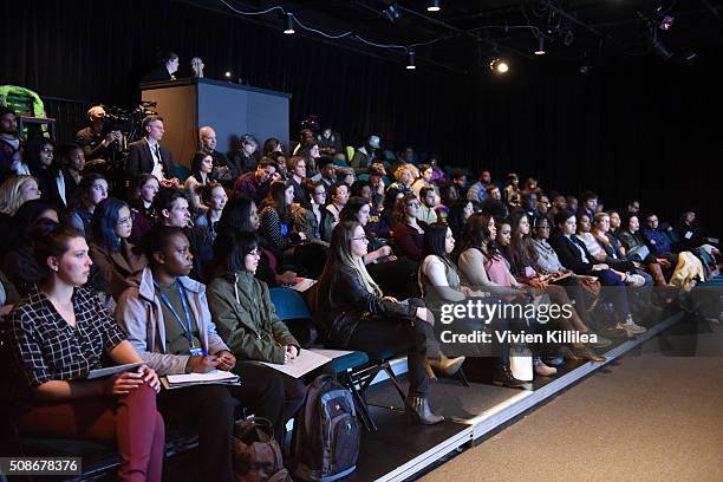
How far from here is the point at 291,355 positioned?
3193 millimetres

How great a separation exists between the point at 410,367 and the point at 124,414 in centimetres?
180

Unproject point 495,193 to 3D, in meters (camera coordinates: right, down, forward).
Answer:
(1.84, -0.66, 9.53)

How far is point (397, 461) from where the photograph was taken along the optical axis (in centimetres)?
319

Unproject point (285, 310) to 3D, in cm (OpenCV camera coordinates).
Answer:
(-42, 38, 380)

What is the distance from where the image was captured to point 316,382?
307cm

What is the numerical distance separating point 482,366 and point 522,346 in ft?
1.18

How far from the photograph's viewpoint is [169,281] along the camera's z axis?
289 cm

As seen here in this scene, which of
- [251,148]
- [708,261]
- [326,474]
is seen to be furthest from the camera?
[708,261]

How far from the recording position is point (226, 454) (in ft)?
8.40

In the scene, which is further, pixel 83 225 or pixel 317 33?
pixel 317 33

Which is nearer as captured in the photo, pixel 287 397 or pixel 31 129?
pixel 287 397

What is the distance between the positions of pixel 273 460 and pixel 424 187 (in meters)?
5.28

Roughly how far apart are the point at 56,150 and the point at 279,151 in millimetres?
2338

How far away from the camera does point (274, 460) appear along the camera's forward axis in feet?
8.66

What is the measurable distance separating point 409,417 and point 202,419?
1501 millimetres

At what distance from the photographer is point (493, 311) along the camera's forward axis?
4.67 metres

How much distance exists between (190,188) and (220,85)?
2.29m

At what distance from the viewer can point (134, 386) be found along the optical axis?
2.33 meters

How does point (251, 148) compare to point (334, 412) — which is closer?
point (334, 412)

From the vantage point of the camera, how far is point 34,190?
396 cm

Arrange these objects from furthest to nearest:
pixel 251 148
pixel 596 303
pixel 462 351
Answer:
1. pixel 251 148
2. pixel 596 303
3. pixel 462 351

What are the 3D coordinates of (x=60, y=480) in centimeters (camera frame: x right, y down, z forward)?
(-101, 81, 234)
